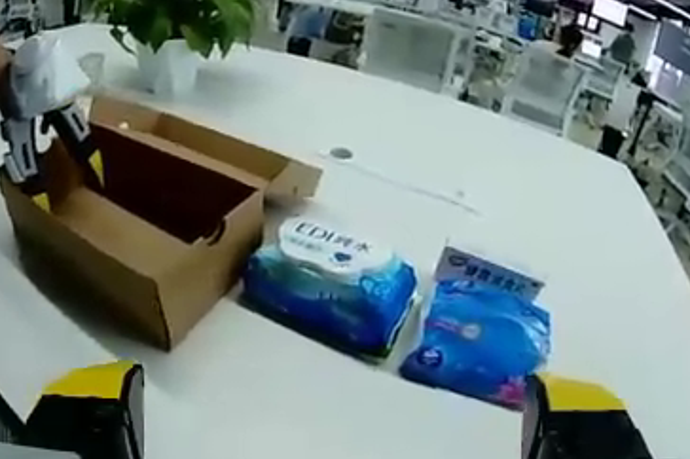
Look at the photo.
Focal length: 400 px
**Question:** Would the wet wipes pack turn out too wide for fingers spreading to 5 cm? True or false?
**Answer:** True

**Question:** Against the wet wipes pack as a reference, what is the depth of the potted plant relative to the camera? Answer farther or closer.
**Answer:** Farther

**Question:** Toward which side of the frame must the wet wipes pack be moved to get to the potted plant? Say left or right.
**Answer:** Left

**Question:** In the frame, is the shoe box at (154, 213) to the right or to the left of the wet wipes pack?
**Answer:** Left

